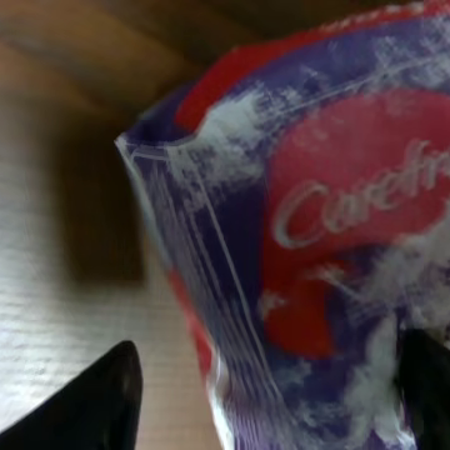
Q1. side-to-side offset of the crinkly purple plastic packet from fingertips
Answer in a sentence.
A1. It's 22 millimetres to the right.

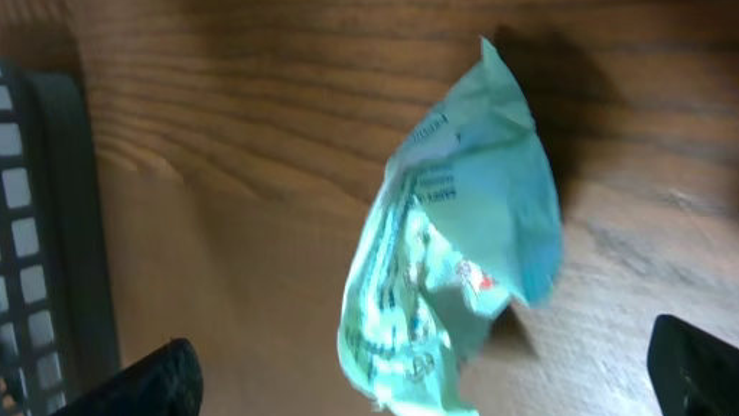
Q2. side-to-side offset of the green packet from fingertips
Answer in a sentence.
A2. It's 12 millimetres to the right.

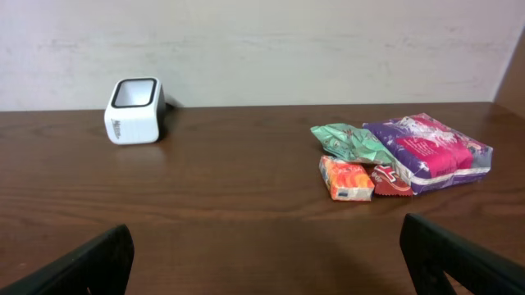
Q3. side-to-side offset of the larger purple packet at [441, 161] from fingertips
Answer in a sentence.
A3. It's 227 millimetres to the right.

